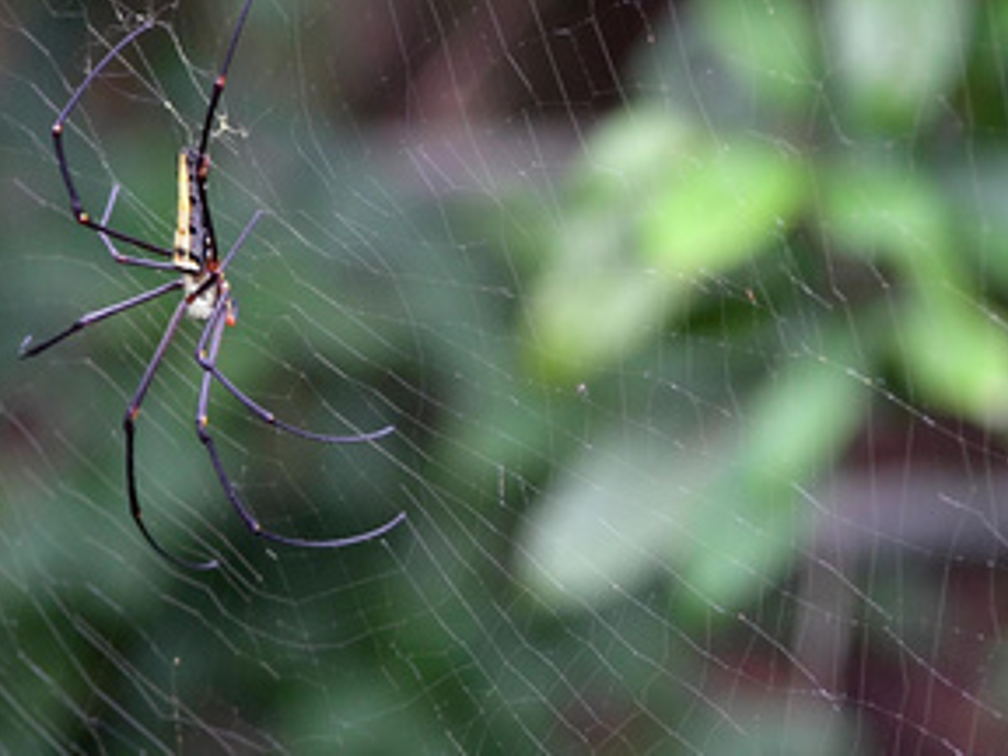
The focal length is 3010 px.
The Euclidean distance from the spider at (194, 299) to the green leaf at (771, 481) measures 22.2 cm.
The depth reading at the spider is 90.6 cm.
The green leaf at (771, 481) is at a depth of 76.1 cm.
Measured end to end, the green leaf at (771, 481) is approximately 7.5 cm.
